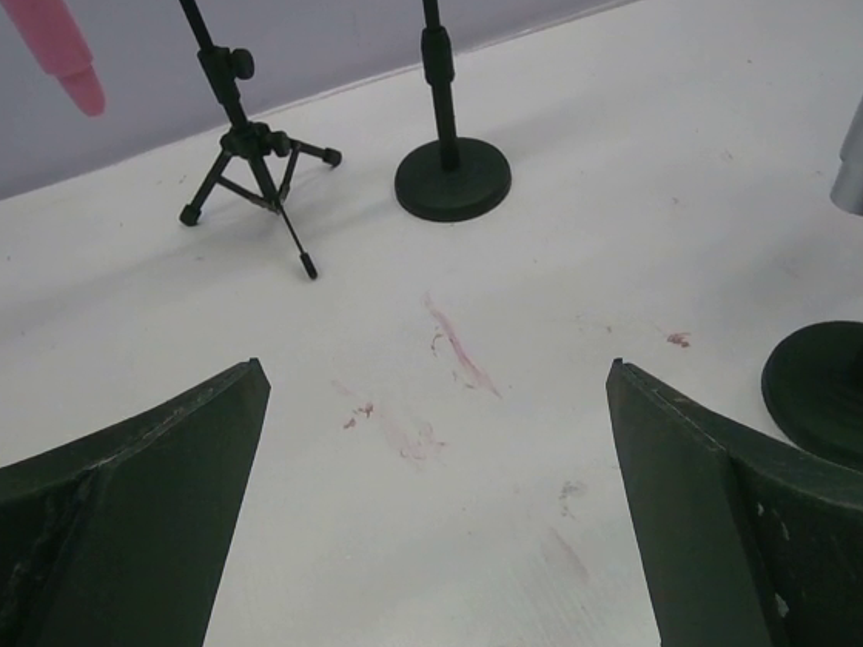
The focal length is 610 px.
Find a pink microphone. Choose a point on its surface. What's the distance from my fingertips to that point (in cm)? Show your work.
Where the fingertips would meet: pixel (435, 377), depth ≈ 14.9 cm
Pink microphone: pixel (34, 10), depth ≈ 35.7 cm
Forward = object depth − fingertip depth = 35.7 − 14.9 = 20.8 cm
Right of the fingertips ≈ -24.9 cm
Down from the fingertips ≈ -19.3 cm
Distance = √(forward² + right² + down²) = √(20.8² + (-24.9)² + (-19.3)²) = 37.8 cm
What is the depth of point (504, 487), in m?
0.378
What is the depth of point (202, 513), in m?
0.114
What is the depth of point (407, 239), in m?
0.532
